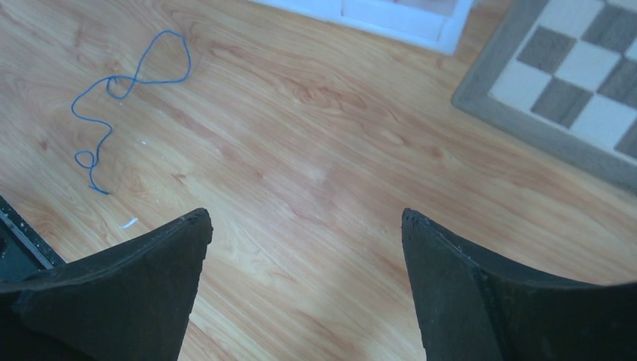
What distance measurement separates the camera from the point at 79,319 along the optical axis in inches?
2.63

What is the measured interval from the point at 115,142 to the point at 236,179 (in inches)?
7.82

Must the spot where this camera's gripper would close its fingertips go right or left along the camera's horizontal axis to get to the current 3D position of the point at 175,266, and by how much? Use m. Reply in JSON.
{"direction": "left", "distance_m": 0.042}

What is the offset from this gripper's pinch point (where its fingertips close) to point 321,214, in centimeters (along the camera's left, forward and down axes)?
(-1.3, 17.9, 1.9)

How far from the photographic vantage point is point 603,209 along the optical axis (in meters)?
0.250

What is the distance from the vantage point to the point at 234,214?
1.191ft

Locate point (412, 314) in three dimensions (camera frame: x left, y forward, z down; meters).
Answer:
(-0.089, 0.294, 0.125)

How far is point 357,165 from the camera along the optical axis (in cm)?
31.9

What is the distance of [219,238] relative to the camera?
1.208 ft

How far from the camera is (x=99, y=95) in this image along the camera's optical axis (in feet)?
1.469

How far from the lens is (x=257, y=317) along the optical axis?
0.347m

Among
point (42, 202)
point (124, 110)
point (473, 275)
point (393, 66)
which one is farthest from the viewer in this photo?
point (42, 202)

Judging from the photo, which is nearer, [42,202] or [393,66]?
[393,66]

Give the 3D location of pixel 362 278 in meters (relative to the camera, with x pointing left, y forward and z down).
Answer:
(-0.046, 0.311, 0.097)

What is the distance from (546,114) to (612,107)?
40mm

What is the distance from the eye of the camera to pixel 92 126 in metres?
0.449

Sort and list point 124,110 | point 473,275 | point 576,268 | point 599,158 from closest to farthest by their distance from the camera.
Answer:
point 473,275, point 599,158, point 576,268, point 124,110

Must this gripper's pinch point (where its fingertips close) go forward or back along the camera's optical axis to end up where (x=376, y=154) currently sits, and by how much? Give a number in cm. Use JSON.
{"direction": "forward", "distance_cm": 16.4}

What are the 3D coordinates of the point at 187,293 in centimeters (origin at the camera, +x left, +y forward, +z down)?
(4.8, 12.1, 4.3)

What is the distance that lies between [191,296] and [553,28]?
30.8 cm

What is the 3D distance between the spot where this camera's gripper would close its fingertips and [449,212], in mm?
188

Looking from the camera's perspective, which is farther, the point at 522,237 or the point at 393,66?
the point at 393,66

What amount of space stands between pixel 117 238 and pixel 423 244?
1.421 ft

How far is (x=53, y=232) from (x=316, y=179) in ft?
1.353

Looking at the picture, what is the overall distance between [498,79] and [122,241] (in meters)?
0.462

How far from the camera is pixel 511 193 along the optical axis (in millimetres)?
272

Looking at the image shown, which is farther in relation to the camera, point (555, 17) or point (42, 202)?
point (42, 202)
